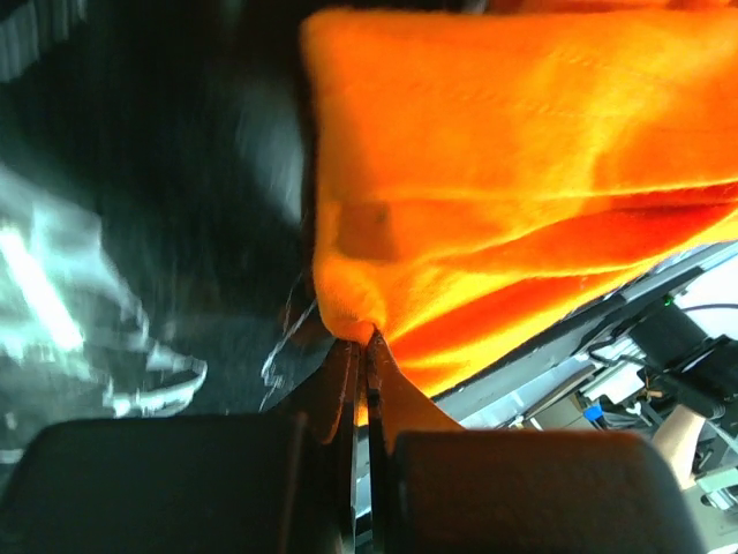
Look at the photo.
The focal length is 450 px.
How far does point 70,337 sit from point 150,331, in cm? Digits only. Answer: 1.6
How far does point 275,24 sit from point 180,95, in cm? Digits only. Answer: 1.7
How far does point 77,92 sit from point 507,266, in cm? Digits only. Answer: 11.2
What's the depth of point 70,337 in this frame, in cm? Digits only. Answer: 9.0
I'd like the distance from the camera to point 150,331. I need it in cm. Digits only. Answer: 10.1
